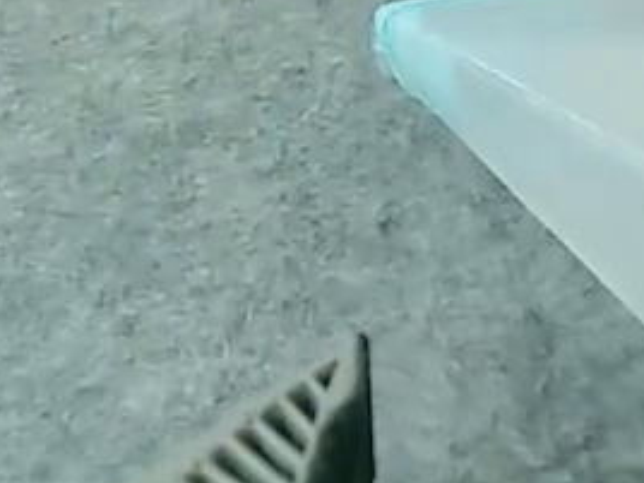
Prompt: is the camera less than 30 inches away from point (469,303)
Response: Yep

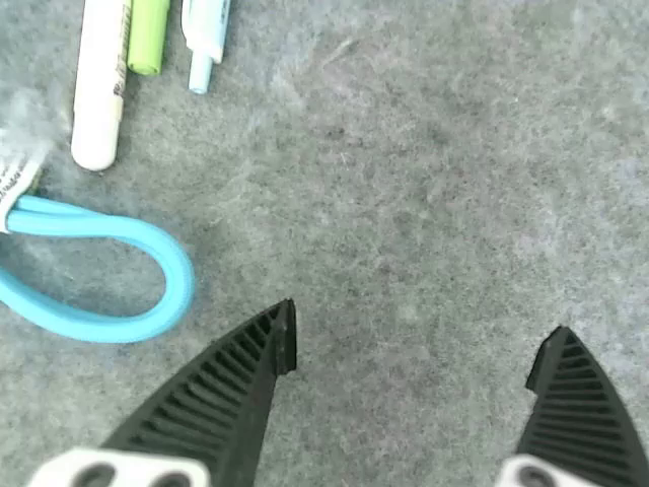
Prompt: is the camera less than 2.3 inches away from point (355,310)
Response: Nope

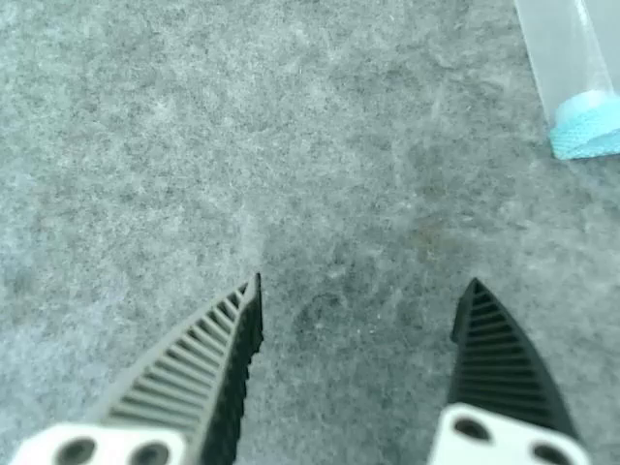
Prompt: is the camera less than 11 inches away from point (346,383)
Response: Yep

